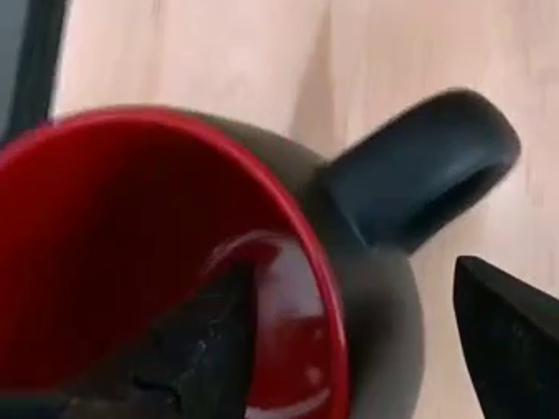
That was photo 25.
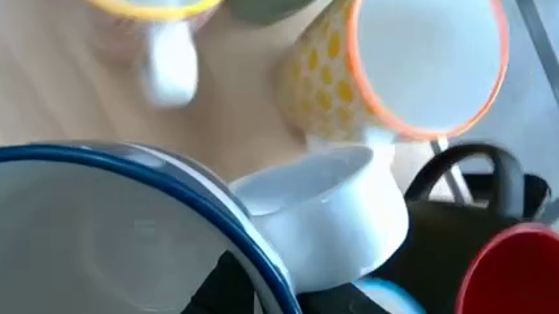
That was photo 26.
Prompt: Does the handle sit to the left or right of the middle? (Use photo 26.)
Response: Left

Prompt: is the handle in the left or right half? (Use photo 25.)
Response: Right

